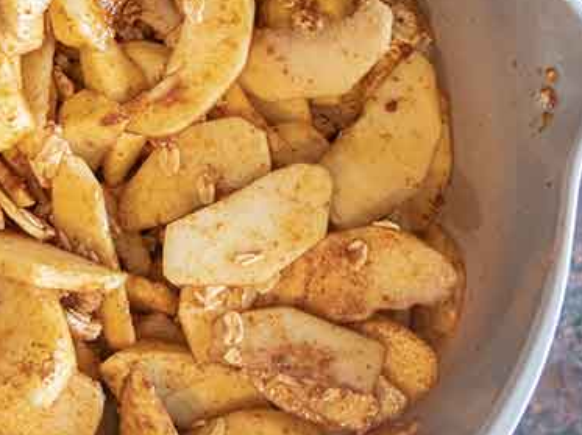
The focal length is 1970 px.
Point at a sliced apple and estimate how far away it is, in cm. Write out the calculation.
Pixel: (365, 275)
Opposite edges: (266, 295), (454, 267)
Size in the image = sqrt((454 - 266)^2 + (295 - 267)^2) = 190 px
Physical size ≈ 6.0 cm
Distance from the camera = focal length * physical size / size in the image = 1970 * 6.0 / 190 = 62.2 cm
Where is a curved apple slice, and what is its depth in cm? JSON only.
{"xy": [200, 52], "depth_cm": 62.0}
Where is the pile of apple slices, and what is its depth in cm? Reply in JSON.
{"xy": [64, 176], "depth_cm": 61.8}
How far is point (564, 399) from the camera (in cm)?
68.4
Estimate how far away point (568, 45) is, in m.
0.585
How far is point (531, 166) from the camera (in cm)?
60.2
